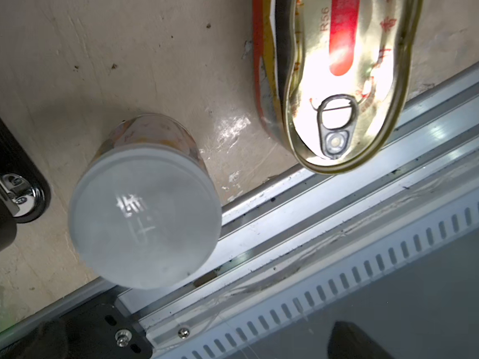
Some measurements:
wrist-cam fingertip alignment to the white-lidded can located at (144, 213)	Left by 2 centimeters / up by 2 centimeters.
